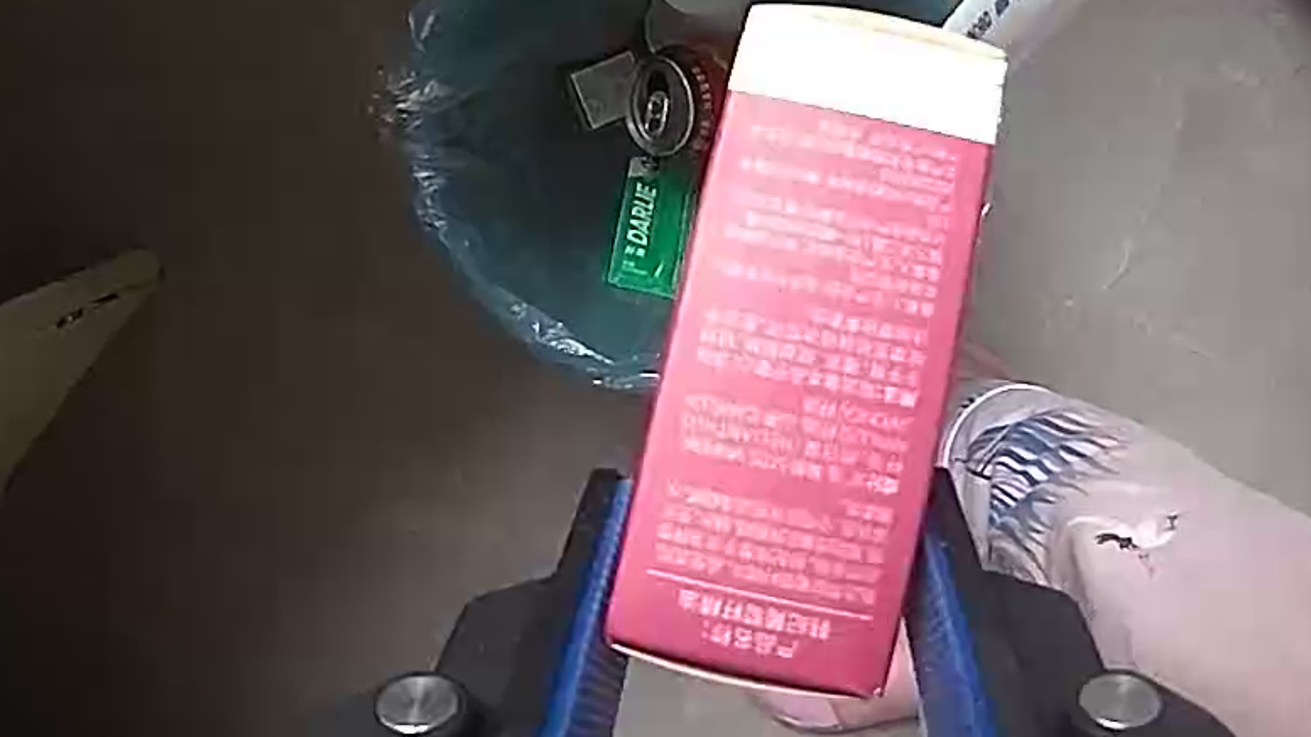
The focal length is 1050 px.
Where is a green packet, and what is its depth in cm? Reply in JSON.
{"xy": [658, 198], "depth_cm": 58.1}
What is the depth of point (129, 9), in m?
0.617
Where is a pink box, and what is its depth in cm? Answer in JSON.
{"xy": [808, 374], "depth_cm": 9.7}
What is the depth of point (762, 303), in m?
0.099
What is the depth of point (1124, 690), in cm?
7.7
